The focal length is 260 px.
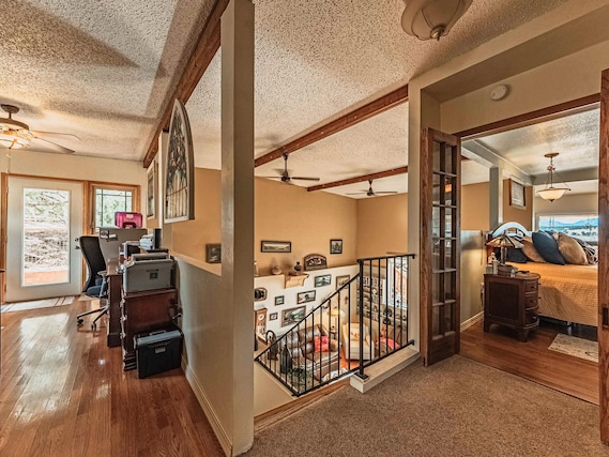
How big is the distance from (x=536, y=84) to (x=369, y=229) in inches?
283

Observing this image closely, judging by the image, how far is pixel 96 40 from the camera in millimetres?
1863

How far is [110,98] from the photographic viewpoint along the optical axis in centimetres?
273

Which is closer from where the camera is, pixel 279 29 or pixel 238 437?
pixel 238 437

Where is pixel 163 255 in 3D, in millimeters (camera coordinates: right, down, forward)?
(-1443, 271, 2640)

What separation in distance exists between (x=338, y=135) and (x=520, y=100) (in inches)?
80.7

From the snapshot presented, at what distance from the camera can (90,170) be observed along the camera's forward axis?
483 cm

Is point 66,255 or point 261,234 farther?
point 261,234

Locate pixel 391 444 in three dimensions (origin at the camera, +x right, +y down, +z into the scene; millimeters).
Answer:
(479, 1202, 1468)

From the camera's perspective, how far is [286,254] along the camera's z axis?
769 centimetres

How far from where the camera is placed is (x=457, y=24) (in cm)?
178

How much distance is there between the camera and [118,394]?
1.94 meters

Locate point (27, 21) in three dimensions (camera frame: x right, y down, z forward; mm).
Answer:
(-1841, -1371, 1700)

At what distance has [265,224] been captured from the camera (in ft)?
23.8

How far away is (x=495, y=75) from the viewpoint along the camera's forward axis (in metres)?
2.19

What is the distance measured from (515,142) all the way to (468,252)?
1800 mm

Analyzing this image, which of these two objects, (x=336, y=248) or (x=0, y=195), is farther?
(x=336, y=248)

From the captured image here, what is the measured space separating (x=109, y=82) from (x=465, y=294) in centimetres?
450

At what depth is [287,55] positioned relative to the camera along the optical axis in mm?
2009

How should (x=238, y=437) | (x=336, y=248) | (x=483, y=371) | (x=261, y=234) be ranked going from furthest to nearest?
1. (x=336, y=248)
2. (x=261, y=234)
3. (x=483, y=371)
4. (x=238, y=437)

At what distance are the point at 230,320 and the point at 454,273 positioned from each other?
2.22 metres

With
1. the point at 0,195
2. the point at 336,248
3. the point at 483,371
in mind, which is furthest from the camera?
the point at 336,248

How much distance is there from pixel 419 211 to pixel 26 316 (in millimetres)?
5260
